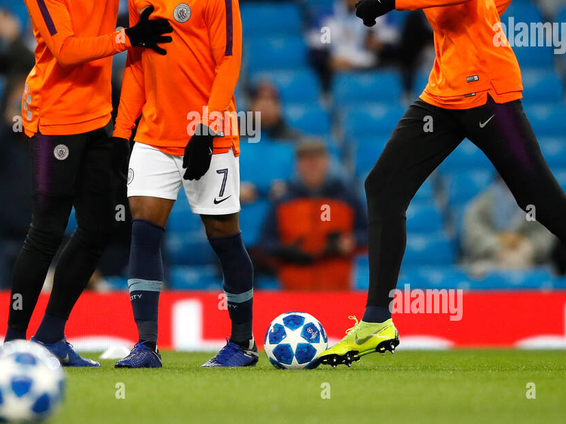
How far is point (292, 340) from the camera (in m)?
6.473
